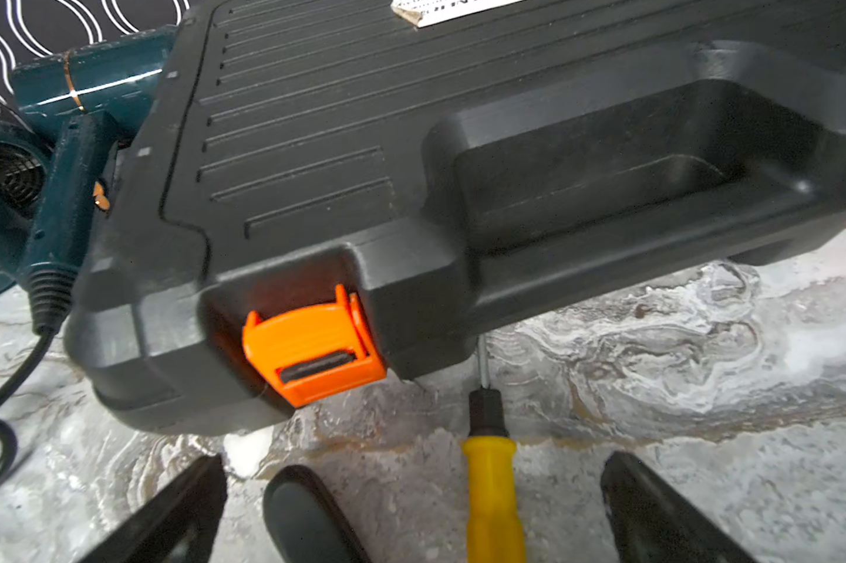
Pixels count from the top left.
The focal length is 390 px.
Q: move needed by the fingertips to reach the yellow-handled screwdriver at pixel (496, 541), gripper frame
Reply in plain English.
A: Estimate: 22 mm right, 33 mm down and 5 mm forward.
